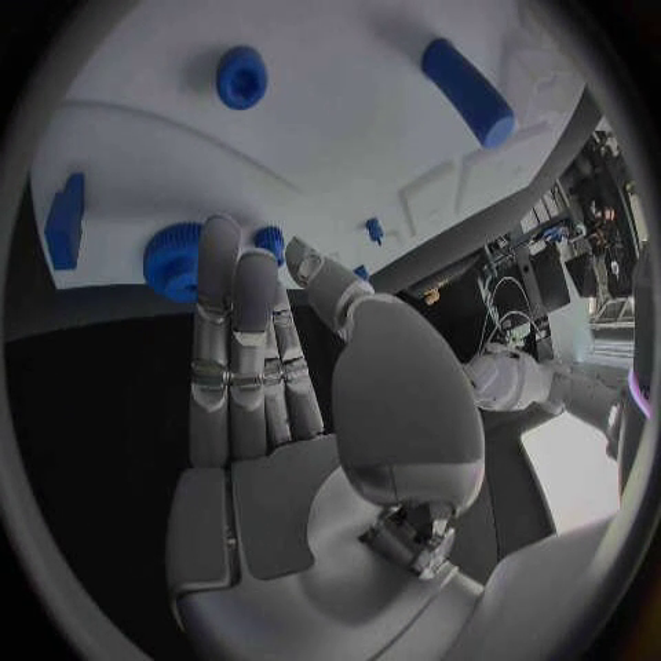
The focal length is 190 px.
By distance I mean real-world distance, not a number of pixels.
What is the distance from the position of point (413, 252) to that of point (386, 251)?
95 millimetres

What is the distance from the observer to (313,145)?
7.3 cm

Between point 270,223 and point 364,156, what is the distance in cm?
7.2

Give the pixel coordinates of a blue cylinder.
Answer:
(466, 90)

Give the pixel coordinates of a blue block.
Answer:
[62,222]

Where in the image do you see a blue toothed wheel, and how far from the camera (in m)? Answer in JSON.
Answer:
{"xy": [170, 263], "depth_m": 0.088}

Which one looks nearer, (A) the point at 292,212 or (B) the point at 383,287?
(A) the point at 292,212

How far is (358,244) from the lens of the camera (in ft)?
0.664

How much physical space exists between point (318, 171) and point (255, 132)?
44 millimetres

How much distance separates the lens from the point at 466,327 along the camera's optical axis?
7.074 ft

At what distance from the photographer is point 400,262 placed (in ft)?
1.097

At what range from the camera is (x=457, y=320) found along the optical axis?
223.7 centimetres

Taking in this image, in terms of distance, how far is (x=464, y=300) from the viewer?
7.007 feet

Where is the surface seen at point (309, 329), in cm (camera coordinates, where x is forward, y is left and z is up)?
(97.2, 8.1, 0.0)

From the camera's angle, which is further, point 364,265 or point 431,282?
point 431,282

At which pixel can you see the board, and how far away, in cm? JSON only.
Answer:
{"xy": [344, 165], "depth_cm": 9.4}

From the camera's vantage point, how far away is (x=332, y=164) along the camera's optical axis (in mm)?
89

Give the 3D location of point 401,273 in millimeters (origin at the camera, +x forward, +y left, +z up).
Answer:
(428, -188, 111)

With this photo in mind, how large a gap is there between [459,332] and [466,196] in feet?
8.774

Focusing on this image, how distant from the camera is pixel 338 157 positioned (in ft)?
0.283

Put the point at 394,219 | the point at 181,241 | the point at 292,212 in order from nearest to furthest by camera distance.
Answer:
1. the point at 181,241
2. the point at 292,212
3. the point at 394,219
